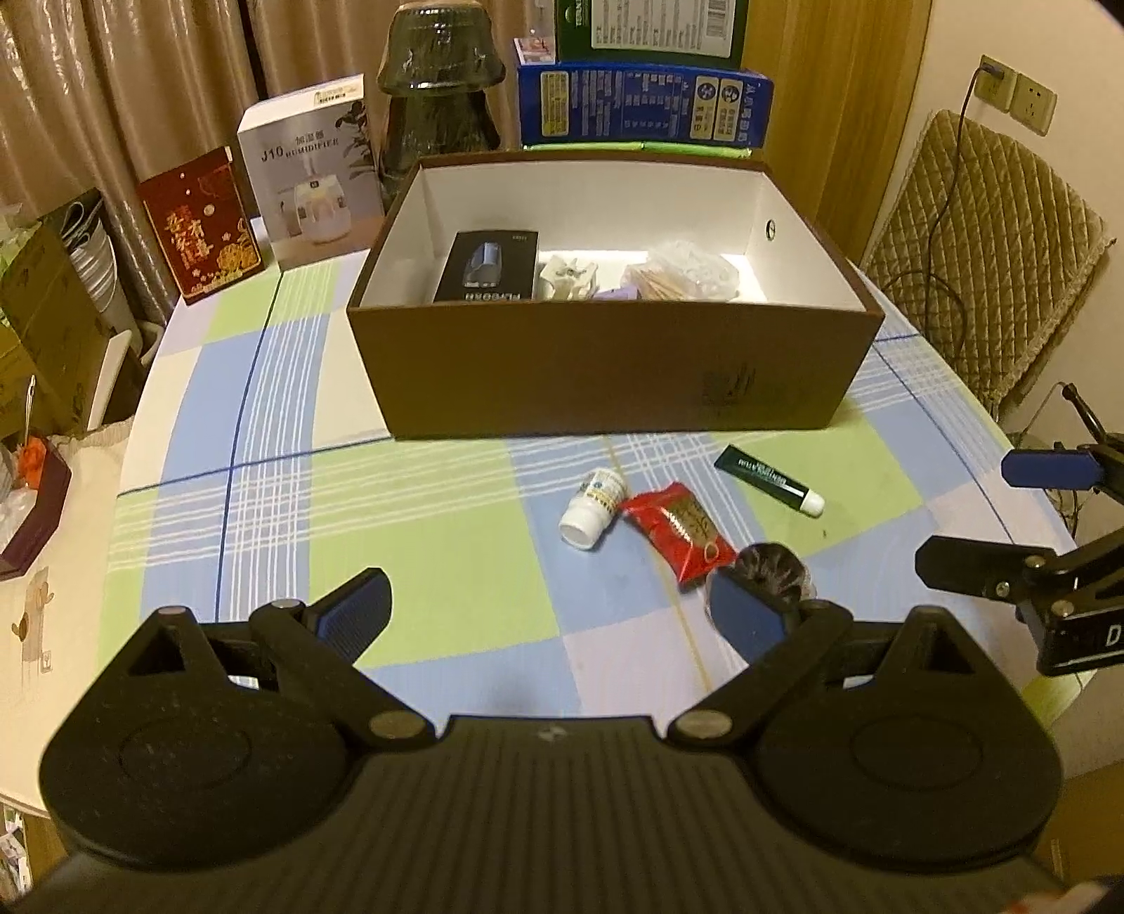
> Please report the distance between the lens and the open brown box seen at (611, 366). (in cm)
32.2 cm.
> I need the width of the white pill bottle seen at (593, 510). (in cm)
2.8 cm.
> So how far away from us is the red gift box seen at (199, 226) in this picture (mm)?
429 mm.
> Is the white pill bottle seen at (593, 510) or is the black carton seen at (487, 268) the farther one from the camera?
The black carton.
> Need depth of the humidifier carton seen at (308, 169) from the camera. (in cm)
44.1 cm.
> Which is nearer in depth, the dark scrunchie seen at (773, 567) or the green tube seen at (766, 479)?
The dark scrunchie.
